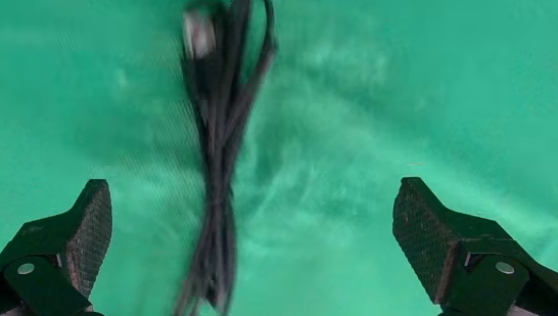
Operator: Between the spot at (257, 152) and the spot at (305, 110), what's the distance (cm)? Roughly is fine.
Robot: Estimated: 3 centimeters.
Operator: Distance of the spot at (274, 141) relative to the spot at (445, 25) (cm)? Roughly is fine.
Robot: Somewhere around 10 centimeters.
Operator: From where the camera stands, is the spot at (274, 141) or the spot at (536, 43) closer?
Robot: Pretty sure it's the spot at (274, 141).
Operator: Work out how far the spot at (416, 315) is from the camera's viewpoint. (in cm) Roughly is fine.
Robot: It's about 26 centimeters away.
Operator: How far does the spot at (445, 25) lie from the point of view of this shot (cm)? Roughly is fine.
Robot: I'd say 22 centimeters.
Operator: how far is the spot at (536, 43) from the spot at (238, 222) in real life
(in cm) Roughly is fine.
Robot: About 17 centimeters, straight-line.
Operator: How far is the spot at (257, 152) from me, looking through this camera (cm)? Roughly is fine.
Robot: 20 centimeters, roughly.
